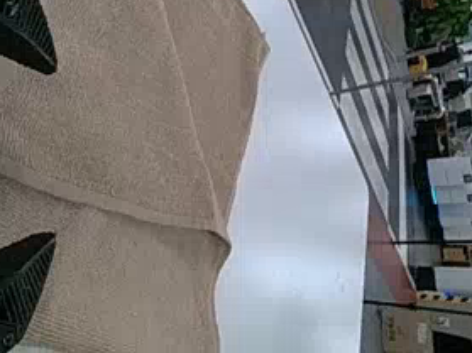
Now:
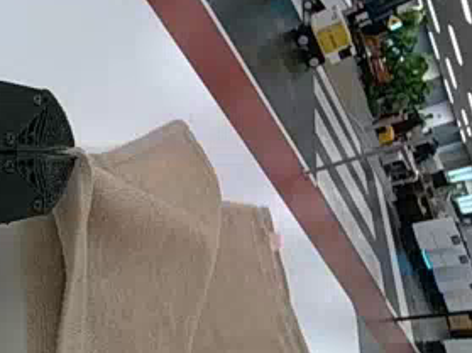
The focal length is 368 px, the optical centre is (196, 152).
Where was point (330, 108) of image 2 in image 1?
[364, 31]
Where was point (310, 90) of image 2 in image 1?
[346, 8]
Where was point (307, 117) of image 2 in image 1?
[338, 39]
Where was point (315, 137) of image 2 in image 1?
[344, 60]
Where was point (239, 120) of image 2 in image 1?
hidden
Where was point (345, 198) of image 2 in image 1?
[365, 125]
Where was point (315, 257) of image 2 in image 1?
[341, 135]
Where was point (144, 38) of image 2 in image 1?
out of view
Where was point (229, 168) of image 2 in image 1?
[277, 27]
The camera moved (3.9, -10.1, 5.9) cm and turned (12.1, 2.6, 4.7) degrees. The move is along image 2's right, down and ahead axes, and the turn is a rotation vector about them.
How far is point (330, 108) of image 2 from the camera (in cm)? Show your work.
Same point in image 1: (364, 31)
Lens distortion: small
With the camera's turn undone = (364, 31) rotated by (-12.1, -2.6, -4.7) degrees = (330, 102)
Disparity in y = 102 - 108 = -6 px, too small to triangulate
Depth ≈ 570.6 cm
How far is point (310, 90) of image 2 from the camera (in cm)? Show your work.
Same point in image 1: (346, 8)
Lens distortion: small
With the camera's turn undone = (346, 8) rotated by (-12.1, -2.6, -4.7) degrees = (310, 83)
Disparity in y = 83 - 90 = -7 px, too small to triangulate
Depth ≈ 502.0 cm
